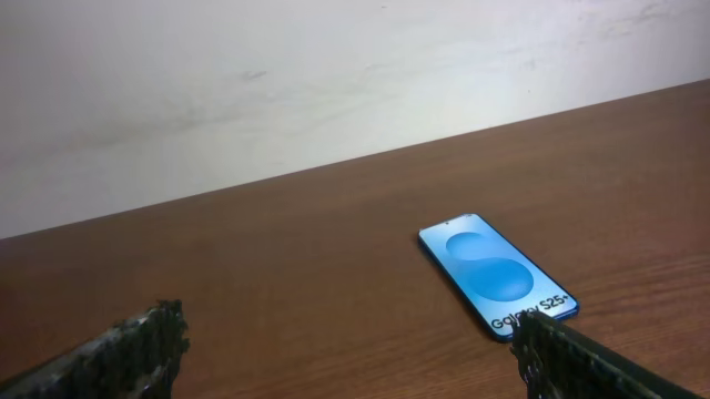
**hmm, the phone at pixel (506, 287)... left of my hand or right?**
right

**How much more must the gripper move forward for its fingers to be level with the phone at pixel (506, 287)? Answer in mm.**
175 millimeters

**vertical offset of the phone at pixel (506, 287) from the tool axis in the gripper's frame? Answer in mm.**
132 millimeters down

